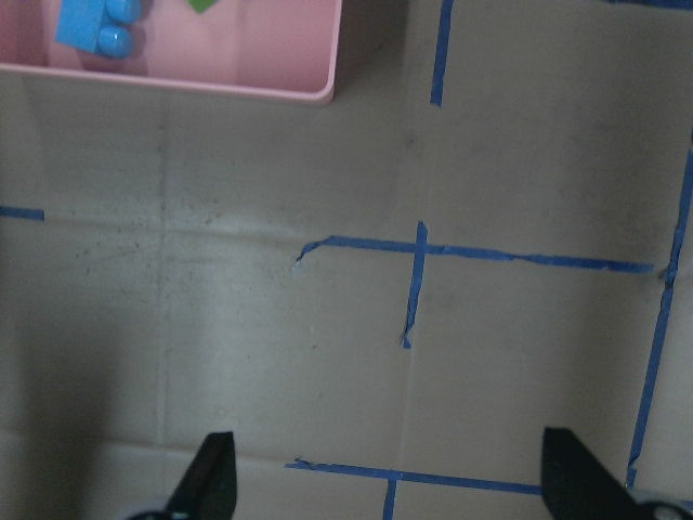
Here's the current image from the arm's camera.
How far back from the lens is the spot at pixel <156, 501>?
547 mm
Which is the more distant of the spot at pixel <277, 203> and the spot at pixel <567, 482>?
the spot at pixel <277, 203>
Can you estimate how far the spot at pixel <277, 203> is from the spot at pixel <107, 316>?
212 mm
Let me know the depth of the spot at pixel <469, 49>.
449 mm
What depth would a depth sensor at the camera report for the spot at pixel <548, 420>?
507 mm
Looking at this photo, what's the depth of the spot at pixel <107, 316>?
512 mm
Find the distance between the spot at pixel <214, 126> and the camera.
472 mm
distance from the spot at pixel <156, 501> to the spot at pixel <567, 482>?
537 mm
